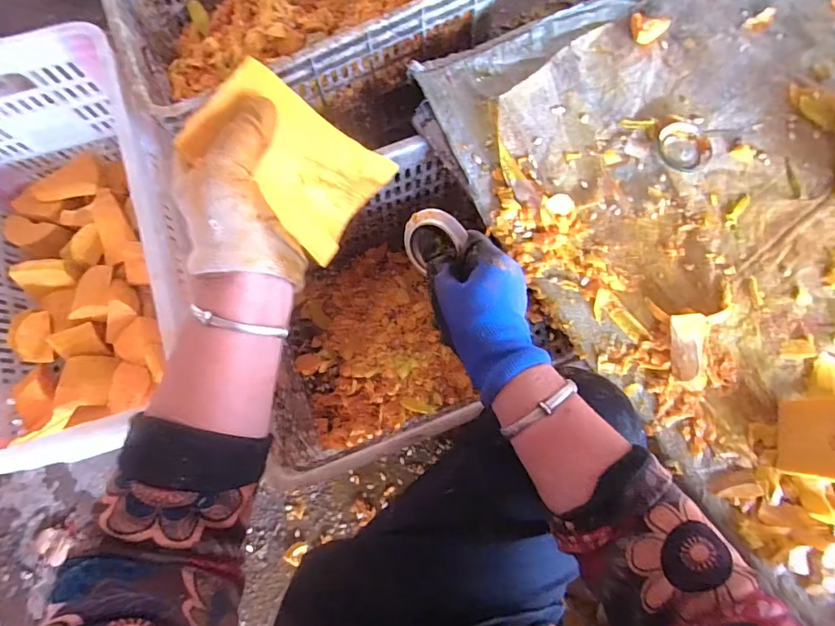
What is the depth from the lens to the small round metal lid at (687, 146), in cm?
55.0
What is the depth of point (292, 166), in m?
0.296
